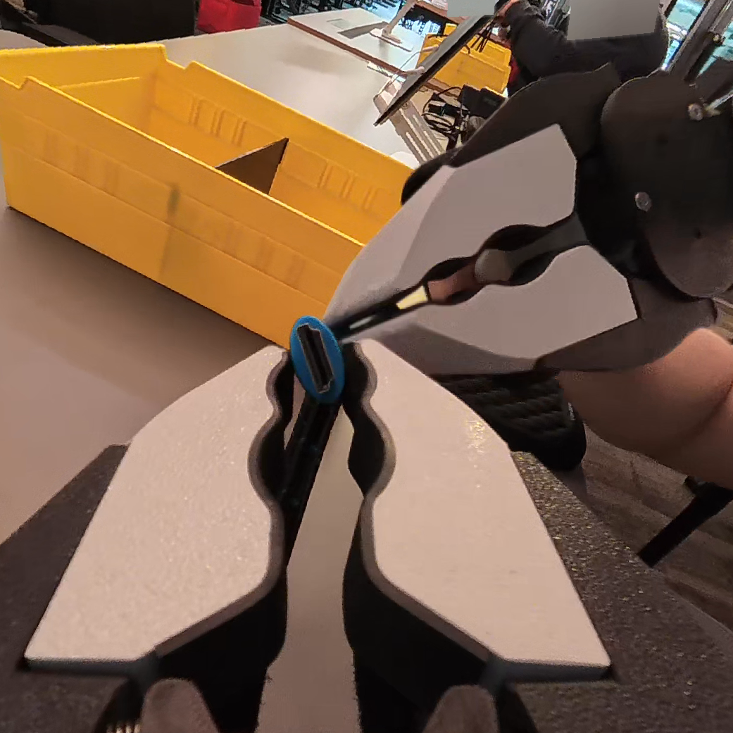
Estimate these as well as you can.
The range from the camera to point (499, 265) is 8 inches.
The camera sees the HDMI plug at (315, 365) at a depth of 5 inches.
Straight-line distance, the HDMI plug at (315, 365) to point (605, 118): 5 inches.
